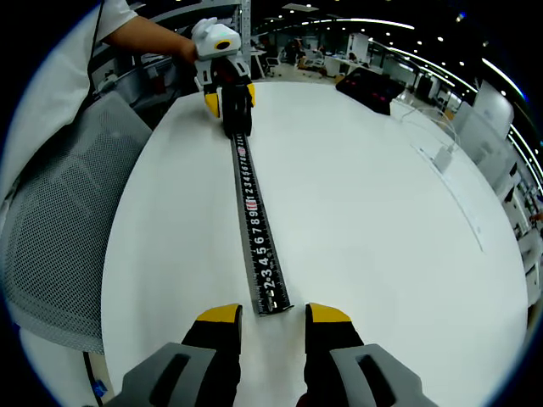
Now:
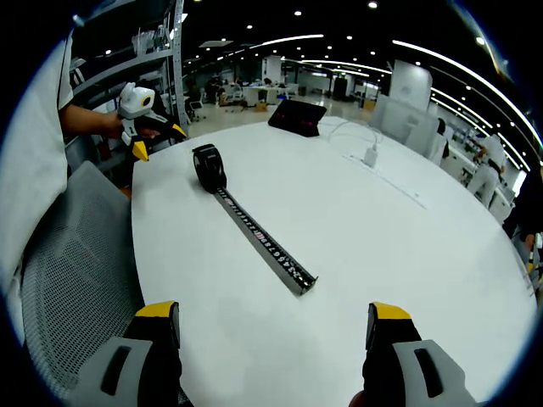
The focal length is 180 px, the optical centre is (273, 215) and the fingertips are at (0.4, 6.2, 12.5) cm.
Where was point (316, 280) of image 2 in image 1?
[293, 307]
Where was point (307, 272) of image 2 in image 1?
[284, 287]
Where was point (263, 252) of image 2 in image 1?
[245, 230]
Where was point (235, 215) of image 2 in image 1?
[238, 170]
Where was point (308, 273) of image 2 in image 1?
[285, 290]
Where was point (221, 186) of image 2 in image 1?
[243, 132]
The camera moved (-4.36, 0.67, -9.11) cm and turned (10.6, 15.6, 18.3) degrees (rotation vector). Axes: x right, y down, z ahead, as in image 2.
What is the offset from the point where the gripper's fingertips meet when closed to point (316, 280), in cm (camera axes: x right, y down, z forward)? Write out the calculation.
In image 1: (293, 307)
Lens distortion: small
Without the rotation = (293, 307) rotated by (-10.6, -15.6, -18.3) degrees = (281, 347)
Parallax in y = 347 − 280 = 67 px
Pixels from centre = 347 − 215 = 132 px
Depth = (focal length × move down − pixels from centre × move ahead) / parallax = (180 × 0.67 − 132 × (-9.11)) / 67 = (120.6 − (-1202.52)) / 67 = 1323.12 / 67 = 19.7 cm
Right of the camera ≈ 5.1 cm
Down from the camera ≈ 7.6 cm
Offset = (right, down, depth) − fingertips = (5.1, 7.6, 19.7) − (0.4, 6.2, 12.5) = (4.7, 1.4, 7.2) cm
Between the fingers? no
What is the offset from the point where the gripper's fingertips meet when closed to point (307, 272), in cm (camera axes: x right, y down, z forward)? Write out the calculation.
In image 1: (284, 287)
Lens distortion: small
Without the rotation = (284, 287) rotated by (-10.6, -15.6, -18.3) degrees = (264, 329)
Parallax in y = 329 − 272 = 57 px
Pixels from centre = 329 − 215 = 114 px
Depth = (focal length × move down − pixels from centre × move ahead) / parallax = (180 × 0.67 − 114 × (-9.11)) / 57 = (120.6 − (-1038.54)) / 57 = 1159.14 / 57 = 20.3 cm
Right of the camera ≈ 4.0 cm
Down from the camera ≈ 6.8 cm
Offset = (right, down, depth) − fingertips = (4.0, 6.8, 20.3) − (0.4, 6.2, 12.5) = (3.6, 0.6, 7.8) cm
Between the fingers? no
